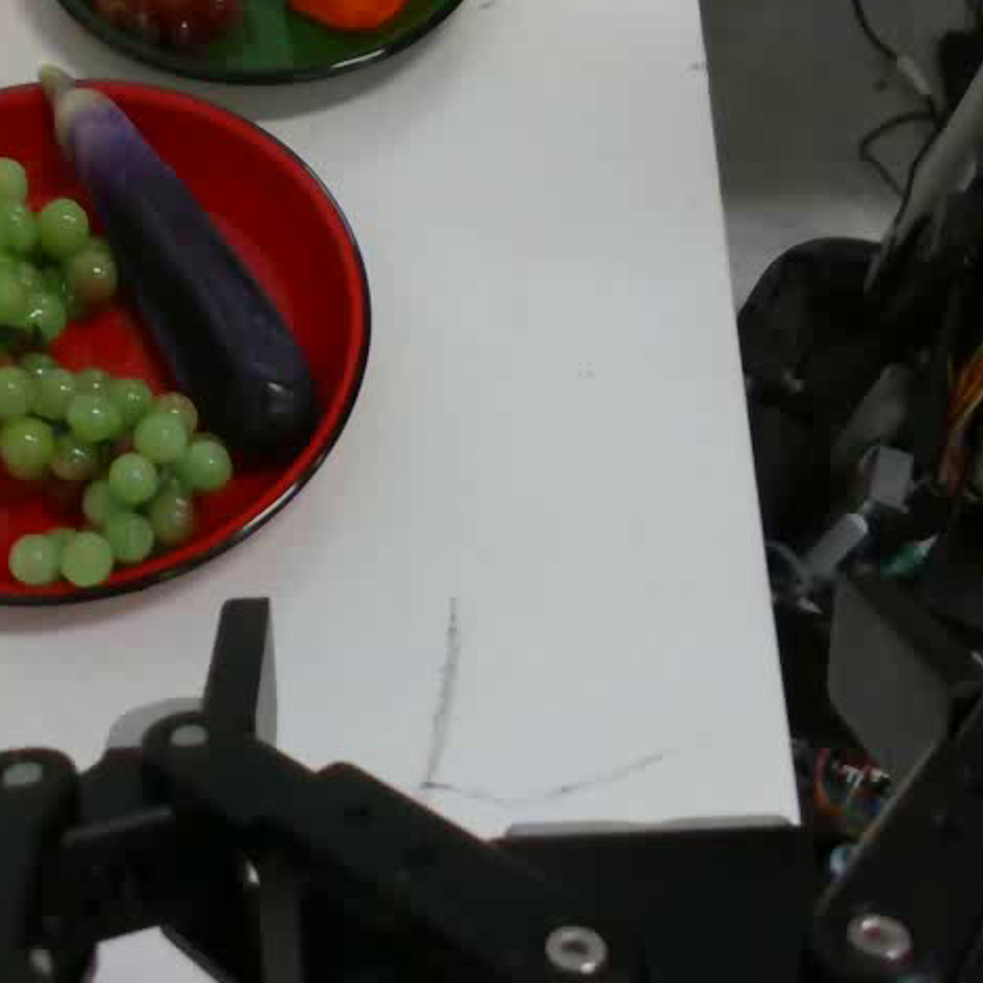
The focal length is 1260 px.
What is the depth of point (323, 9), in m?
0.60
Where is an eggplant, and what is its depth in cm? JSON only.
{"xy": [229, 348], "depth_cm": 48.5}
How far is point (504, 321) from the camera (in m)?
0.55
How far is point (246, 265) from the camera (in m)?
0.55
